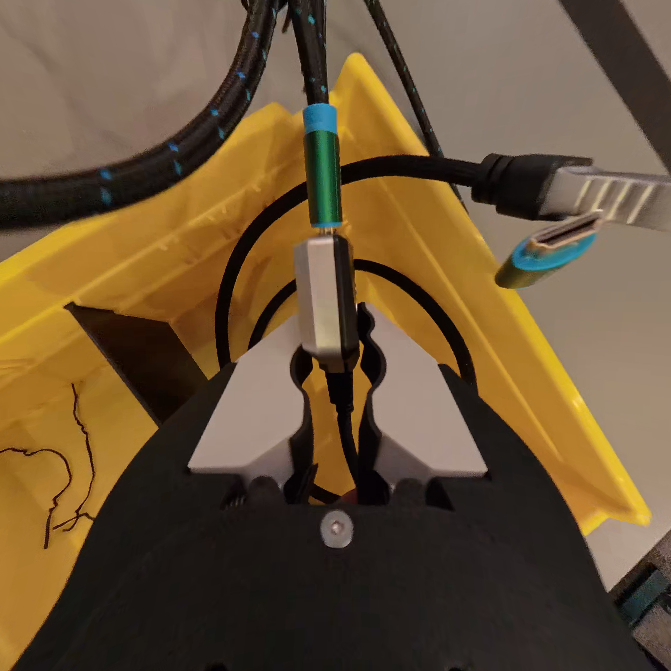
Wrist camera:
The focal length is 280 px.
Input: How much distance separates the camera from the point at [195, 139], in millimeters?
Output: 62 millimeters
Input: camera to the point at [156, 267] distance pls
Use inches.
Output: 5.0 inches
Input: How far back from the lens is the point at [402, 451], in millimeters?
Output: 67 millimeters
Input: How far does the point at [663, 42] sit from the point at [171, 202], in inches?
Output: 15.5 inches
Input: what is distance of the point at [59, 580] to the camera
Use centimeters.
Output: 16.9 centimeters
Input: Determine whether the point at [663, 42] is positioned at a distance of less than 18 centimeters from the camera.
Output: no
